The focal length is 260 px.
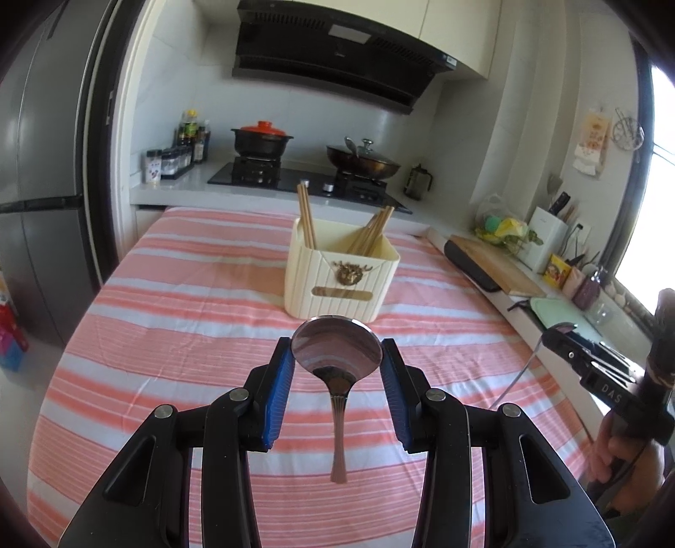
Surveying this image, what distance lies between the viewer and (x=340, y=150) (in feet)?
2.936

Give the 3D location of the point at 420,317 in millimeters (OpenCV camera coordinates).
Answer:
(164, 74, 481)

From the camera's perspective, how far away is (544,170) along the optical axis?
749 mm

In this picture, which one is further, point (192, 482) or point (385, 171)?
point (385, 171)

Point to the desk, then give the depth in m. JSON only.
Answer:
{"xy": [177, 312], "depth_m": 0.339}

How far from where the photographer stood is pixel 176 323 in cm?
32.1

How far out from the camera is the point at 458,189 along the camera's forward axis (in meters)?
1.029

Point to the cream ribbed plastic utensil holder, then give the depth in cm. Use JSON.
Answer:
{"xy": [340, 276], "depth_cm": 37.0}

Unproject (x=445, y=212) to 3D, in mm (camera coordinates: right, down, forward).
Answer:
(516, -313, 1116)

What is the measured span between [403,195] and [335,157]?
0.512 metres

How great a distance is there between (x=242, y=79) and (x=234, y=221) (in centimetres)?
83.8

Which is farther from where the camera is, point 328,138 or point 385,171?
point 328,138

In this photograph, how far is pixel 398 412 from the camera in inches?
3.10

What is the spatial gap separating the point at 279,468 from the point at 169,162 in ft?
2.942

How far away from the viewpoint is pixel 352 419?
0.275 metres

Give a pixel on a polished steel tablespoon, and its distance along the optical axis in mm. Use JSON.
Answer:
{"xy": [336, 352], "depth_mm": 116}

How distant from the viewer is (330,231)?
462 mm

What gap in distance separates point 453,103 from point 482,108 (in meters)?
0.242

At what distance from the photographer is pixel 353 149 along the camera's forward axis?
0.764 m

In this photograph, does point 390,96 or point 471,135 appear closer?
point 471,135
